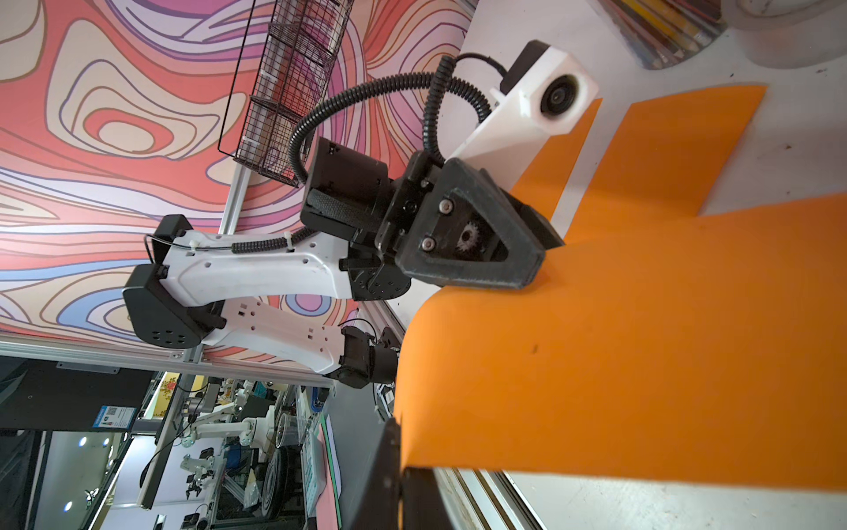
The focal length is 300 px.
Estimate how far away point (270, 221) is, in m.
0.71
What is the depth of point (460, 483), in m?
0.39
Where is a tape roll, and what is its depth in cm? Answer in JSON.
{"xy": [760, 23], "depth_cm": 21.3}
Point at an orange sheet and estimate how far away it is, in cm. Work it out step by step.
Pixel: (677, 135)
Edge pixels: (614, 135), (710, 189)
Size in the image = sqrt((710 - 614)^2 + (189 - 135)^2) = 110 px
Physical size: about 10.9 cm
Distance = focal length * physical size / size in the image = 300 * 10.9 / 110 = 29.7 cm
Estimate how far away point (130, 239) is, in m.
0.62
